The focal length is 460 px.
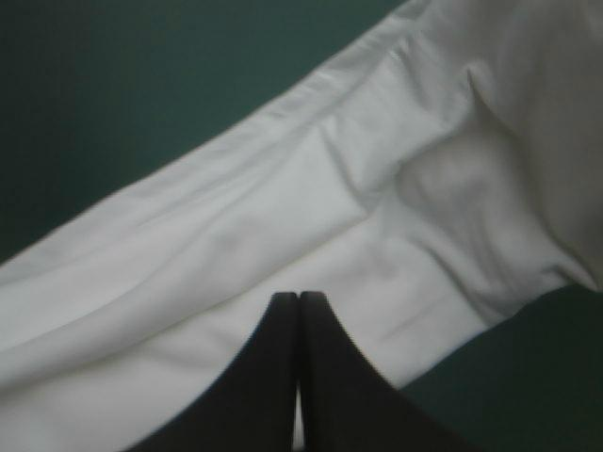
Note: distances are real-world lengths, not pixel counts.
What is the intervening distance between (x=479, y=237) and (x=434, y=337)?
0.06 m

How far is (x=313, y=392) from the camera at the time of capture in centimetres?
7.5

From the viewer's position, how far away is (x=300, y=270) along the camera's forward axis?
238 millimetres

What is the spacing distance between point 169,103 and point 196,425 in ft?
0.69

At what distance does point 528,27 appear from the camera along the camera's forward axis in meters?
0.26

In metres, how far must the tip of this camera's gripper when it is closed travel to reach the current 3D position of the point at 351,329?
0.12

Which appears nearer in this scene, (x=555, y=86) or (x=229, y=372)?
(x=229, y=372)

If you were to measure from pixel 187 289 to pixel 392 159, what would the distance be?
0.409ft

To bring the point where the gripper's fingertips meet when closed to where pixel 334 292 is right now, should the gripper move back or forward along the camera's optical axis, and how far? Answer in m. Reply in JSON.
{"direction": "forward", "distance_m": 0.115}

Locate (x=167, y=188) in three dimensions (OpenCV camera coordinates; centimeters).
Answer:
(-6.8, -0.7, 24.2)

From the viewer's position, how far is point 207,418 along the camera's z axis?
0.07 meters

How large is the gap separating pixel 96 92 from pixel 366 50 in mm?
149

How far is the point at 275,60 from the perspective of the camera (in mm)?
258

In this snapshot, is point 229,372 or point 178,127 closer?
point 229,372

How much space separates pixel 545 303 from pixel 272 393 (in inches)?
8.92

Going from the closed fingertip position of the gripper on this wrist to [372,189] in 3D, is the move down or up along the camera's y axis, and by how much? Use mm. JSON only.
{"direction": "up", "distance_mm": 38}

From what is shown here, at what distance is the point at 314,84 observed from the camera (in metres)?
0.26

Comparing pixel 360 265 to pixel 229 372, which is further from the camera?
pixel 360 265

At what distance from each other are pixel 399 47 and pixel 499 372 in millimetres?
186

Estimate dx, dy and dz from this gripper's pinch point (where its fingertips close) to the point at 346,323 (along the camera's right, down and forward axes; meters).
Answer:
(0.023, 0.029, 0.113)

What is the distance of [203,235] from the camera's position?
23.0 cm

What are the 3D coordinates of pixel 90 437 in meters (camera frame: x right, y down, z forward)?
(-0.097, 0.110, 0.221)

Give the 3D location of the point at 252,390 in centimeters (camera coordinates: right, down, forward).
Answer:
(-0.7, 3.0, 7.4)

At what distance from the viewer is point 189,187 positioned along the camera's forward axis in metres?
0.24

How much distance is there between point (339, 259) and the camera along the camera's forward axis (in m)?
0.24
